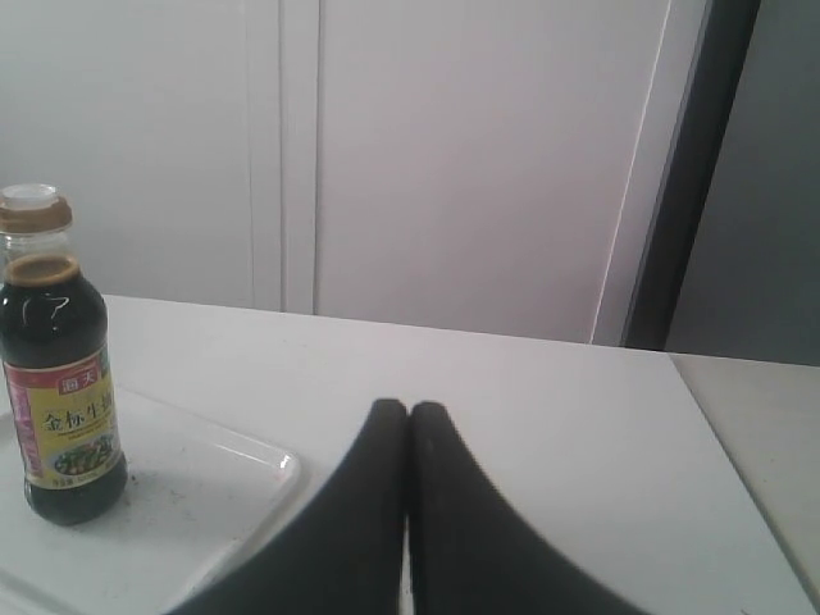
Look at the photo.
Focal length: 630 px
To center the gripper on the tray near (209, 487), go left or right? Tell me briefly.
Left, no doubt.

To center the gripper on the bottle near (53, 310), go left or right? Tell me briefly.
Left, no doubt.

How far in front of the end effector tip, along its axis, is the bottle near (53, 310) in centimeters? Tell me briefly.
Around 26.1cm to go.

10cm forward along the gripper axis — would that still leave it short of the tray near (209, 487)?
Yes.

